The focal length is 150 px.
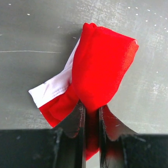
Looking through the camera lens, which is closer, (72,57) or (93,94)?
(93,94)

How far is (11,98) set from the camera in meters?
0.155

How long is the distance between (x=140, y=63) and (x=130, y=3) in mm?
71

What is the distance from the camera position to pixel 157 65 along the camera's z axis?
198 mm

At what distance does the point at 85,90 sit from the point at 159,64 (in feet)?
0.443

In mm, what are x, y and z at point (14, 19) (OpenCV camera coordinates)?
(-64, -59, 141)

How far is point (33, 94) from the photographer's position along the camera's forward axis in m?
0.149

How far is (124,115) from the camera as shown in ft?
0.657

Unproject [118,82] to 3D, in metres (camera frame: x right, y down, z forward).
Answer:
(0.026, -0.001, 0.112)

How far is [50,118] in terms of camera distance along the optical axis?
15.5cm

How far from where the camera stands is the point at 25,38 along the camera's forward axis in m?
0.147

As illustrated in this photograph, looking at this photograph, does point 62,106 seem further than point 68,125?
Yes

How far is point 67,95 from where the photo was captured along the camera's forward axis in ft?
0.485

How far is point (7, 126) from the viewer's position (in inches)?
6.31

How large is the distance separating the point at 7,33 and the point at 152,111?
20.3 centimetres

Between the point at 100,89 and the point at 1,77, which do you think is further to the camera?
the point at 1,77

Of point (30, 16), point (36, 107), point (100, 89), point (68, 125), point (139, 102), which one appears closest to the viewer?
point (68, 125)

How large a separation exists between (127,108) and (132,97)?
0.017 meters

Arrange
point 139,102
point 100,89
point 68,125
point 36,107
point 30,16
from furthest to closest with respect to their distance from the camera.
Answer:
point 139,102
point 36,107
point 30,16
point 100,89
point 68,125

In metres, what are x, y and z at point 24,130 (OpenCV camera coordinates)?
(-0.014, 0.011, 0.035)

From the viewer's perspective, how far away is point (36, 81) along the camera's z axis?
0.520 ft

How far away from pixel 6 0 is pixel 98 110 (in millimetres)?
125

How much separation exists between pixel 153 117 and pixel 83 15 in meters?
0.170
